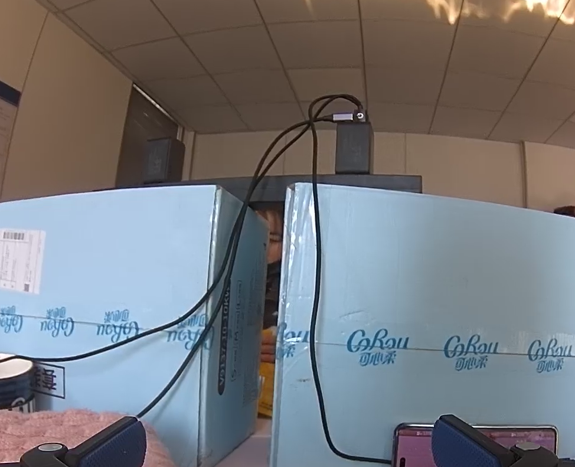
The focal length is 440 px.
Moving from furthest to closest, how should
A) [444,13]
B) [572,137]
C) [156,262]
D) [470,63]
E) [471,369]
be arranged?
[572,137]
[470,63]
[444,13]
[156,262]
[471,369]

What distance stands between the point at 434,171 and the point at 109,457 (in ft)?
13.85

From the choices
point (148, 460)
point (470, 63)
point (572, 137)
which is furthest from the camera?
point (572, 137)

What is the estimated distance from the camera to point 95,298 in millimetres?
420

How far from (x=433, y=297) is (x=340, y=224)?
103 mm

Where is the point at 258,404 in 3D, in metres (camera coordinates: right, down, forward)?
(-0.040, 0.231, 0.566)

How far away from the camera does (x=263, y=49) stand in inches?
116.51

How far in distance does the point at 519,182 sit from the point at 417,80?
152.0cm

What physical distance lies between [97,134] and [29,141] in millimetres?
739

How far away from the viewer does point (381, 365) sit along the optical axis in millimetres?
358

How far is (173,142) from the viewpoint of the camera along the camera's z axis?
551mm

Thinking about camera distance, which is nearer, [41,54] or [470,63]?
[41,54]

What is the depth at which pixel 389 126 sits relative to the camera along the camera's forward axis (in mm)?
4058

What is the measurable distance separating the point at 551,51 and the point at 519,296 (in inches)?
111.41

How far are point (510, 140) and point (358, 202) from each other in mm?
4203

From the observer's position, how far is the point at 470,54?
266.9 centimetres

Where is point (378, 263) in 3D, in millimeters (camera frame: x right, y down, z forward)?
(78, 25, 374)

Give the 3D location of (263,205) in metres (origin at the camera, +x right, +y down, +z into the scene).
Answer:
(-0.027, -0.031, 0.487)

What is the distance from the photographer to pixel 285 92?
3.63 metres

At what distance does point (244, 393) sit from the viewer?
0.48m

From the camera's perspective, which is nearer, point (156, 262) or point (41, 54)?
point (156, 262)

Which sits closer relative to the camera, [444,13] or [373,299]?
[373,299]

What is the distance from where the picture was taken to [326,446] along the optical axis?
347 millimetres
